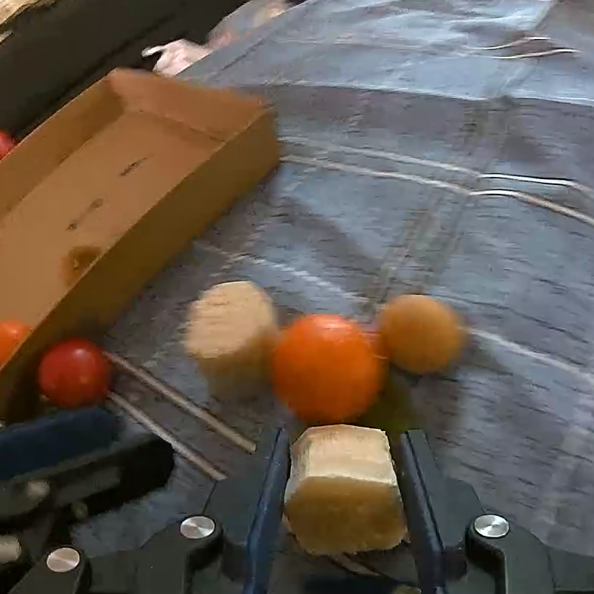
[INFO] the tan round fruit @ (424, 334) width (real) (cm): 2.5
[INFO] distance the tan round fruit @ (424, 334) to the red tomato @ (71, 371) (cm): 13.4
